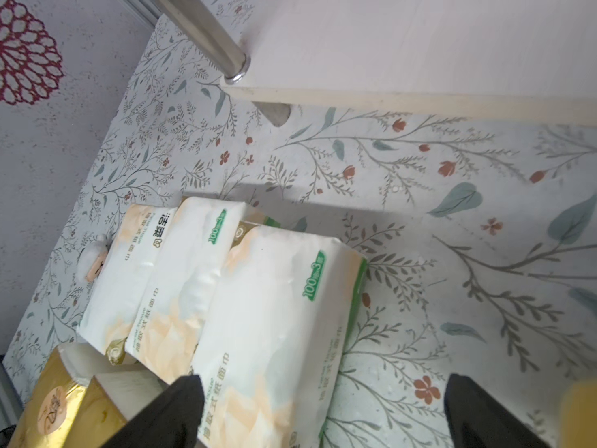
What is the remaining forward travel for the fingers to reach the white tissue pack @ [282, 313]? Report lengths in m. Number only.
0.064
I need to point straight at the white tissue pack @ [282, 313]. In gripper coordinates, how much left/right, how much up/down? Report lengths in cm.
left by 2.5, then down by 2.1
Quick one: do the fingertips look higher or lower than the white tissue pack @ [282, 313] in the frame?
lower
